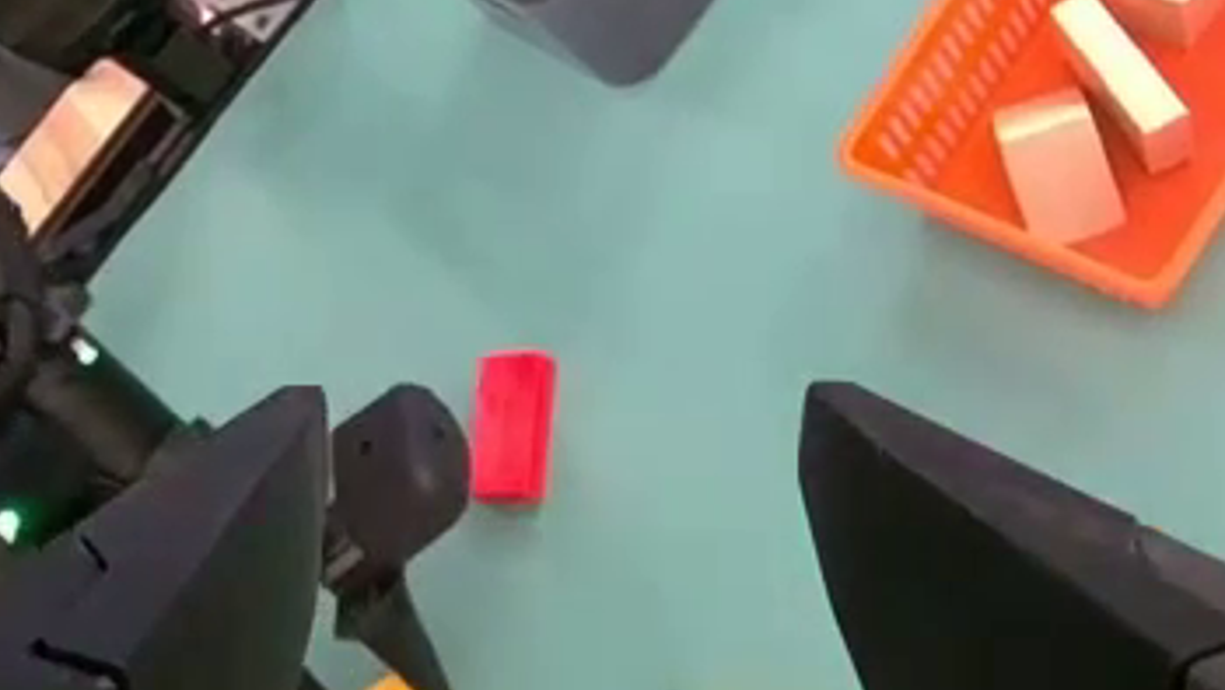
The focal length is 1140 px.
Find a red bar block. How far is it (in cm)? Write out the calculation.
Pixel: (516, 383)
Edge pixels: (514, 352), (514, 502)
Span in pixels = 502 - 352 = 150 px
True span ~ 6.3 cm
Depth = focal length * true span / span in pixels = 1140 * 6.3 / 150 = 47.9 cm
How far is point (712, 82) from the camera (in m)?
0.50
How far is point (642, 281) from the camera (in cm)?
47.9
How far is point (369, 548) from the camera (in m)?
0.38
